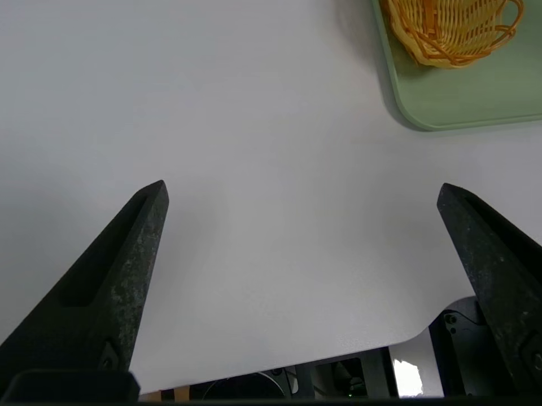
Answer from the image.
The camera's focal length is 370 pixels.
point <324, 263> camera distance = 28.7 cm
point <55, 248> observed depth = 27.2 cm
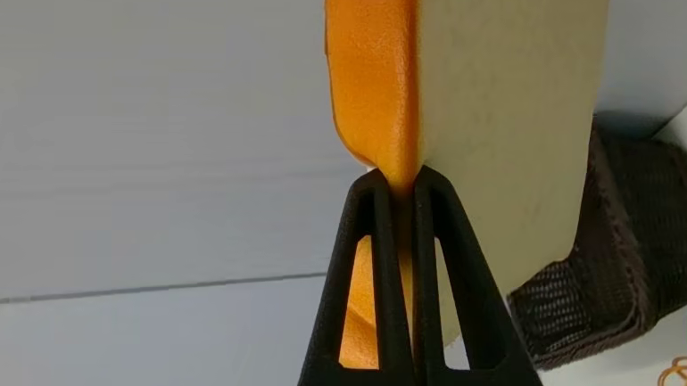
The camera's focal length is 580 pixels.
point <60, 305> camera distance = 87.1 cm
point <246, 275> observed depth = 88.9 cm
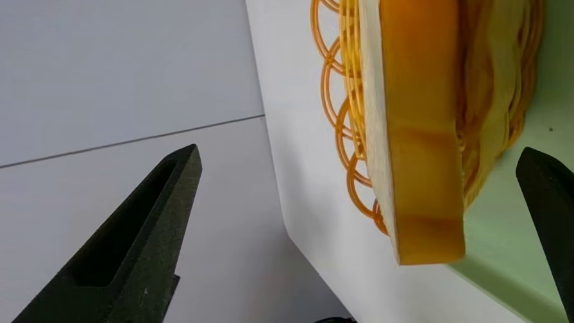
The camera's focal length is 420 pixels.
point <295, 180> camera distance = 55.8 cm
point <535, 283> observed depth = 18.2 cm
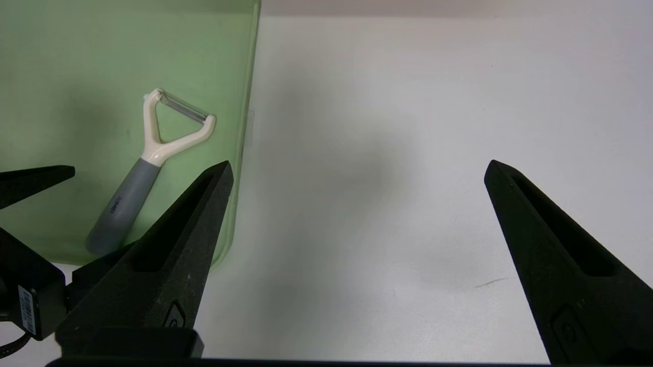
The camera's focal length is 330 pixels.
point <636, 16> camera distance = 25.3 cm
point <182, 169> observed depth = 27.7 cm
